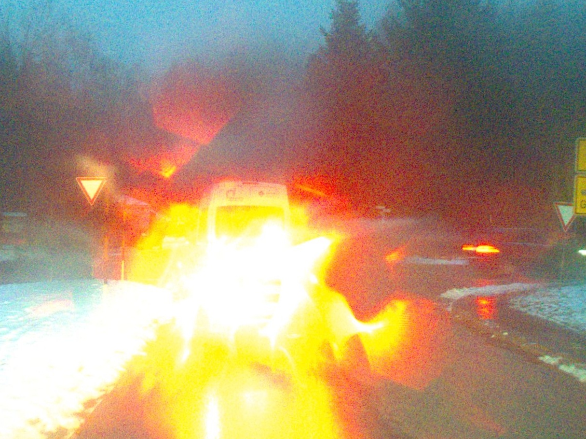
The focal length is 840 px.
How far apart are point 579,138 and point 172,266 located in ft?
26.6

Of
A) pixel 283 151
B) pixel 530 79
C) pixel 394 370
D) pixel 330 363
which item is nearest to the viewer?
pixel 394 370

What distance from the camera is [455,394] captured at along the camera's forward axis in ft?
28.2

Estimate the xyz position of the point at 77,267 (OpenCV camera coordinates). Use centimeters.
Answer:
(-599, 128, 2307)

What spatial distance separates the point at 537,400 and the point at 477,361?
2.75 metres

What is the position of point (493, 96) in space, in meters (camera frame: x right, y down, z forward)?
(14.39, -8.43, 60.75)

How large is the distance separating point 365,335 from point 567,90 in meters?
5.60

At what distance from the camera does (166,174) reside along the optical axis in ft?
77.1

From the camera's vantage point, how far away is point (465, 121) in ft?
189

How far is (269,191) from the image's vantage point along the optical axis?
751 inches

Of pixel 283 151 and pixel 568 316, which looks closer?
pixel 568 316

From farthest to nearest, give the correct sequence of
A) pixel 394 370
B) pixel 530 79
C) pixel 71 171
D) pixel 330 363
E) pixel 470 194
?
pixel 470 194 → pixel 71 171 → pixel 530 79 → pixel 330 363 → pixel 394 370

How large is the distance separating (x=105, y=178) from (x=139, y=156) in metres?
1.11

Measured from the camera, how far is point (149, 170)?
23.5m

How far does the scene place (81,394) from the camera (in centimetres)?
756

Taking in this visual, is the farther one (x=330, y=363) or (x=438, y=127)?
(x=438, y=127)

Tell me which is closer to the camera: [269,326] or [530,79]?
[269,326]

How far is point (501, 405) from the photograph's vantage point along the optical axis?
812 cm

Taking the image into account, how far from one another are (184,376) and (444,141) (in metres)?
50.9

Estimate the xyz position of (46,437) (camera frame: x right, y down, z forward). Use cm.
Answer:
(-185, 156, 622)

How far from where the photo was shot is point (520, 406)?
813cm

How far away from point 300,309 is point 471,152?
162 feet

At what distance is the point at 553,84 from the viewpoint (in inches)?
603
